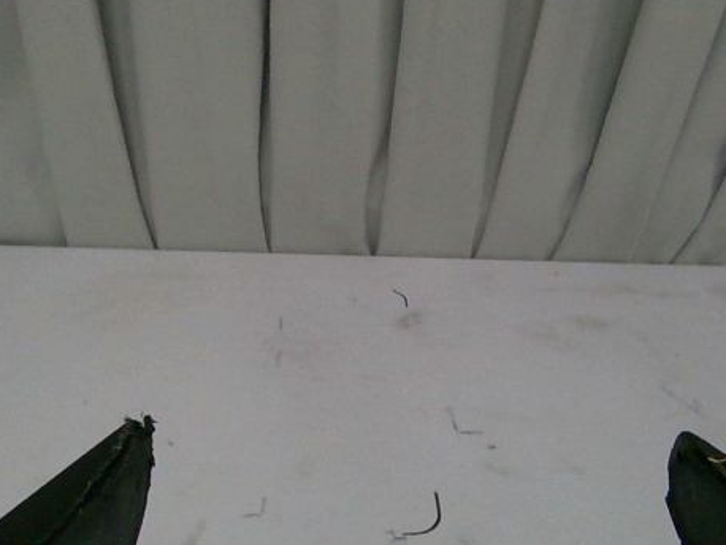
Input: For the log: distance between the surface at column 539, row 341 and the surface at column 141, row 201?
(a) 4.8 cm
(b) 20.6 cm
(c) 10.0 cm
(d) 42.5 cm
Output: d
Input: Depth to the surface at column 568, row 62, please.
(a) 41.2 cm
(b) 58.2 cm
Output: b
Input: 90 cm — is the surface at column 685, row 152 closer than that to the camera?
(a) Yes
(b) No
Output: a
